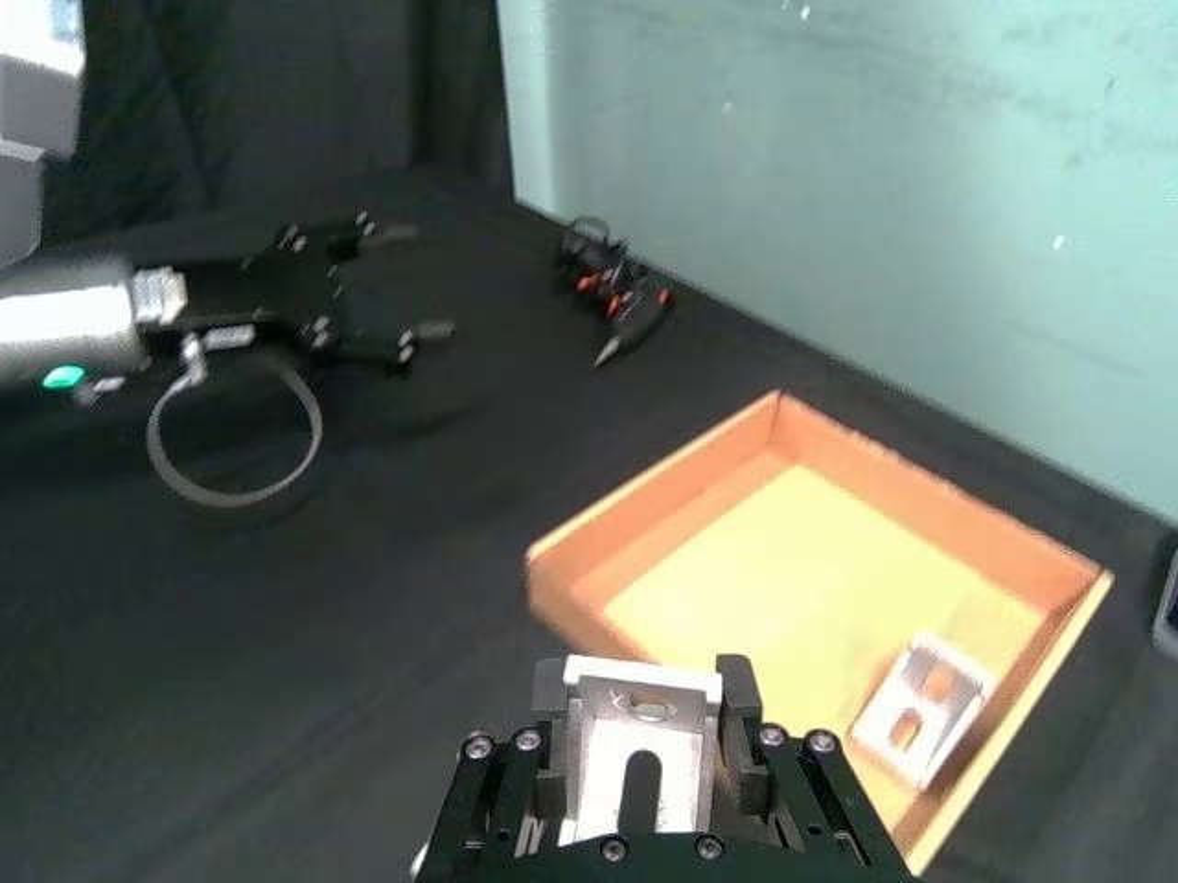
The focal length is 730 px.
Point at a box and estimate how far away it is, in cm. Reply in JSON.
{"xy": [783, 543], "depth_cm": 40.7}
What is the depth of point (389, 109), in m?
0.865
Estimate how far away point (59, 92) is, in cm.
25.0
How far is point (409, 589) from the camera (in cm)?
37.2
